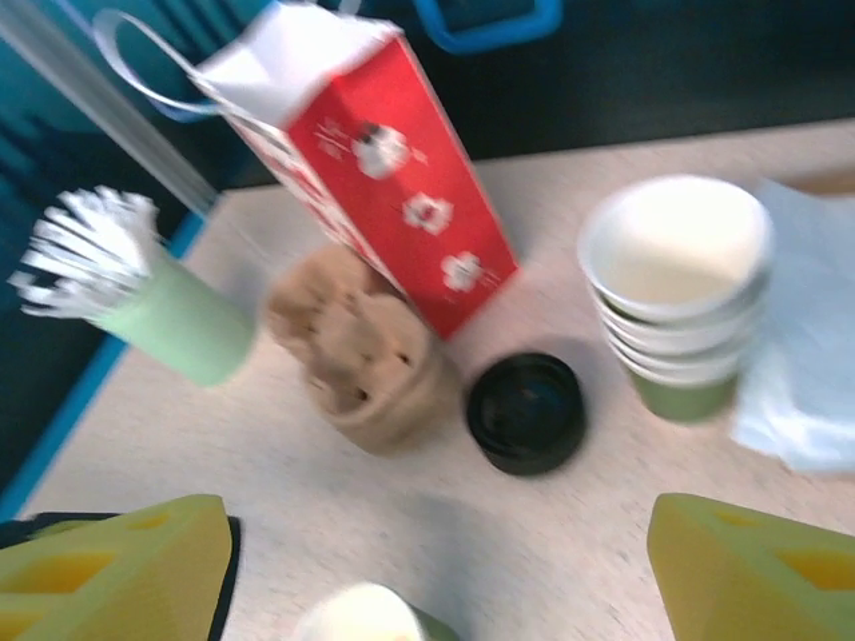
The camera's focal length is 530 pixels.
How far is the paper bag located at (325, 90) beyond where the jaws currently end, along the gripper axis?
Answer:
About 30.3cm, forward only.
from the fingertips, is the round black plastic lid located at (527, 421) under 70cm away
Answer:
yes
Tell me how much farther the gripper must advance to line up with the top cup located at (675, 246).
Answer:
Roughly 21.2cm ahead of the tips.
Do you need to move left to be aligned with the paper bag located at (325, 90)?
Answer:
yes
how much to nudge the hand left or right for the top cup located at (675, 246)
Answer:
Roughly 13.5cm right for the top cup located at (675, 246).
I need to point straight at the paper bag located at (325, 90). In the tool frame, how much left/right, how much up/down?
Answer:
The sideways and vertical offset from the gripper's axis to the paper bag located at (325, 90) is 7.1cm left and 6.0cm up.
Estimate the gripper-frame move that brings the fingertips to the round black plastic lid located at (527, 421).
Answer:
In the end effector's own frame, reaching the round black plastic lid located at (527, 421) takes a move of 7.1cm right, 16.8cm down and 25.6cm forward.
